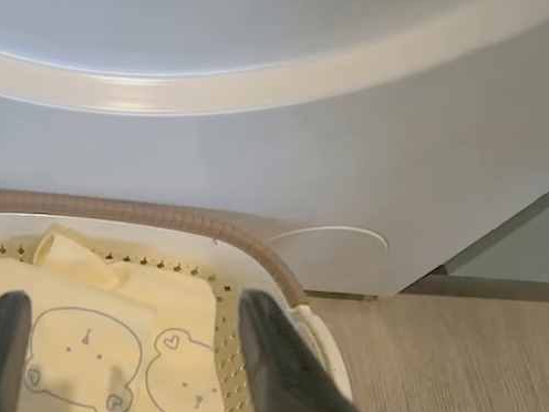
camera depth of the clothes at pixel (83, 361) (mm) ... 301
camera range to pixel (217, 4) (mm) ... 243
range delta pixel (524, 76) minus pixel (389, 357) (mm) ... -235
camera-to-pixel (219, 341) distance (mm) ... 358
